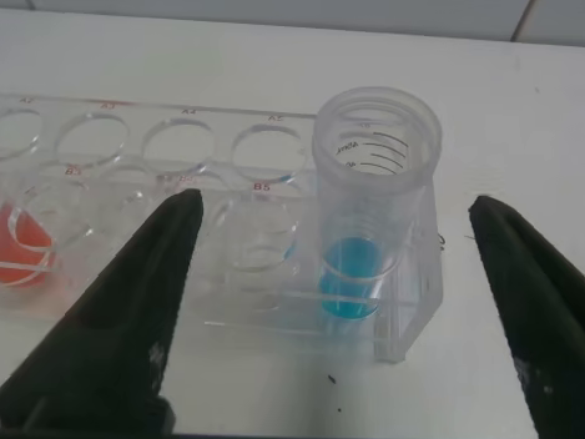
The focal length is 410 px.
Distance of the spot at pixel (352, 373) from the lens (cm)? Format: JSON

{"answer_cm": 18.2}

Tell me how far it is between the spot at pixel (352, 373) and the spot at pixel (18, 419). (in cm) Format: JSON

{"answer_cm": 14.4}

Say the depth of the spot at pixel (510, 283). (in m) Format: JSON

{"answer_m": 0.099}

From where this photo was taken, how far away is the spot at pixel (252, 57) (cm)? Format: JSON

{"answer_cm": 31.2}

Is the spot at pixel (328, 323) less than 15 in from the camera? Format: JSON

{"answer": true}

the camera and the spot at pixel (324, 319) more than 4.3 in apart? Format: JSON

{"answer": true}

